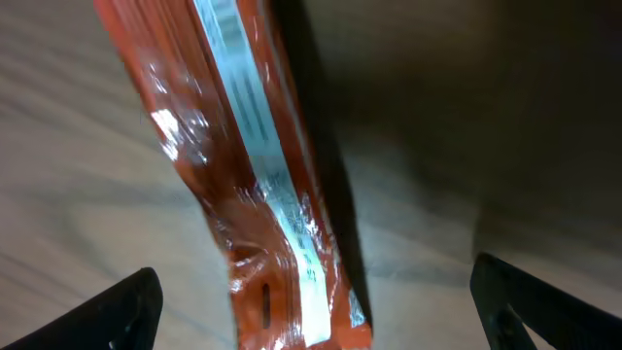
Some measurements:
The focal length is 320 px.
**Question:** How much should the end effector move right or left, up or down, and forward or back to get to the orange packet at 247,166? I need it in cm. Tell me briefly.
**Answer:** Approximately 2 cm left, 3 cm up and 1 cm forward.

